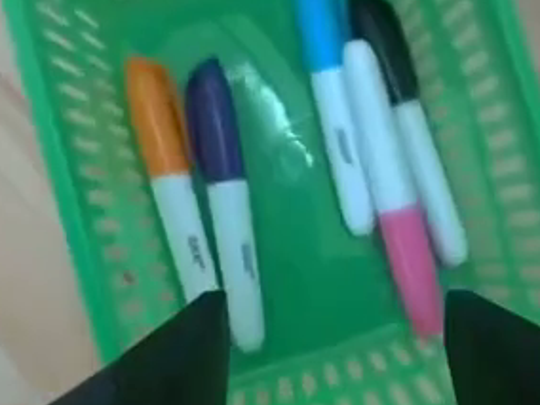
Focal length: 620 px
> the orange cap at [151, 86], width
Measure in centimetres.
Probably around 1.5 centimetres.
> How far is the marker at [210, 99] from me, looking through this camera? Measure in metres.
0.186 metres or so.
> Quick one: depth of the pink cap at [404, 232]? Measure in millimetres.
About 181 millimetres.
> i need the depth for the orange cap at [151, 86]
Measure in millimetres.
Around 184 millimetres.
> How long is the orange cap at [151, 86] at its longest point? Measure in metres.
Roughly 0.035 metres.
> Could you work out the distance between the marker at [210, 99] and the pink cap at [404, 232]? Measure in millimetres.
approx 70 millimetres
